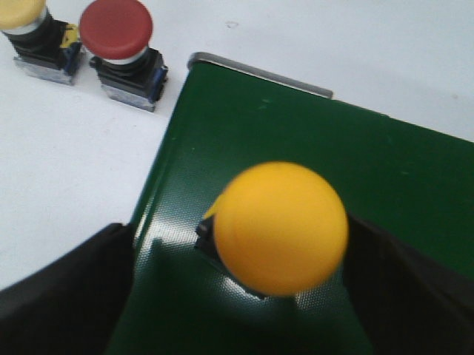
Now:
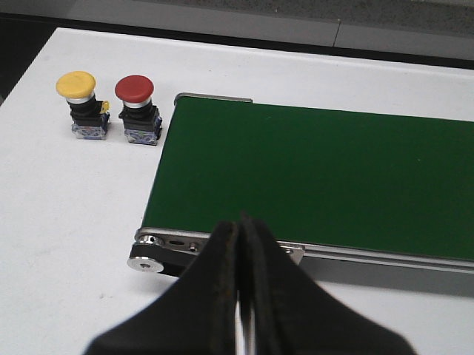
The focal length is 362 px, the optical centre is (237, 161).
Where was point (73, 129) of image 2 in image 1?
[19, 64]
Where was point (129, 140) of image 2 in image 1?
[110, 96]
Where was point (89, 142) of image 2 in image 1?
[47, 85]
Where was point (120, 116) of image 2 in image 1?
[92, 65]
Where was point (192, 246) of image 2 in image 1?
out of view
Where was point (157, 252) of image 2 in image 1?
out of view
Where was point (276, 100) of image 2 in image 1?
[360, 57]
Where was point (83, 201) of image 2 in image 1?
[26, 197]
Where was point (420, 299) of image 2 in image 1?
out of view
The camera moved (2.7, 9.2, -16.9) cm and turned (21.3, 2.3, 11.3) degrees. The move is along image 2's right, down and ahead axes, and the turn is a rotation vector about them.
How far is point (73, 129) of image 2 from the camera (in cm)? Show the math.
In image 1: (19, 64)
Lens distortion: small
Without the rotation = (19, 64) rotated by (-21.3, -2.3, -11.3) degrees = (-1, 246)
Parallax in y = 246 - 129 = 117 px
Pixels from centre = 246 - 161 = 85 px
Depth = (focal length * move down - pixels from centre * move ahead) / parallax = (362 * 9.2 - 85 * (-16.9)) / 117 = (3330.4 - (-1436.5)) / 117 = 4766.9 / 117 = 40.7 cm
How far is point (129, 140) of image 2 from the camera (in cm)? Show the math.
In image 1: (110, 96)
Lens distortion: small
Without the rotation = (110, 96) rotated by (-21.3, -2.3, -11.3) degrees = (94, 260)
Parallax in y = 260 - 140 = 120 px
Pixels from centre = 260 - 161 = 99 px
Depth = (focal length * move down - pixels from centre * move ahead) / parallax = (362 * 9.2 - 99 * (-16.9)) / 120 = (3330.4 - (-1673.1)) / 120 = 5003.5 / 120 = 41.7 cm
